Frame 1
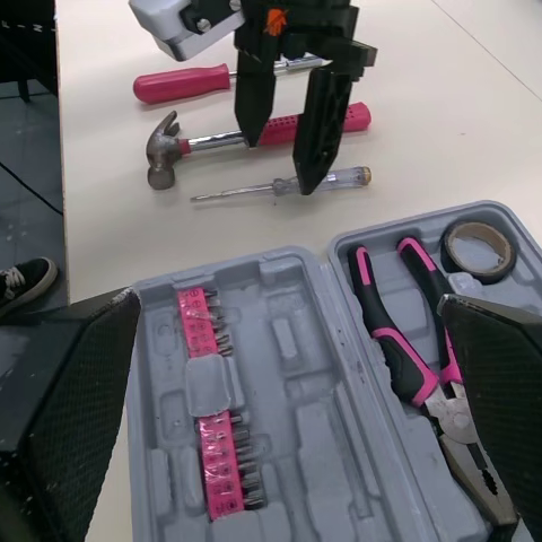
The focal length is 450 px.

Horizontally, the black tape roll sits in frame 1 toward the right.
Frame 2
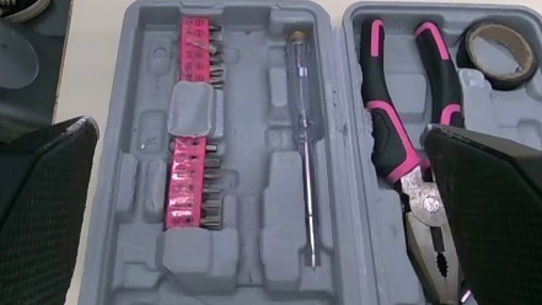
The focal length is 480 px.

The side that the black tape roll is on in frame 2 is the right.
